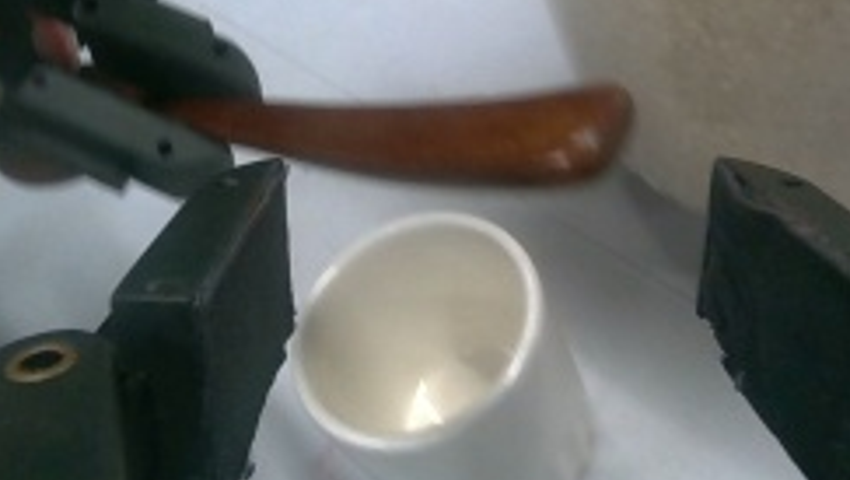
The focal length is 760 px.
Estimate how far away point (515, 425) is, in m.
0.17
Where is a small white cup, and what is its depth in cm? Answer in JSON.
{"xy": [438, 373], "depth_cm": 23.0}
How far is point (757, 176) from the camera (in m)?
0.09
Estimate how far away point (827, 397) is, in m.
0.08
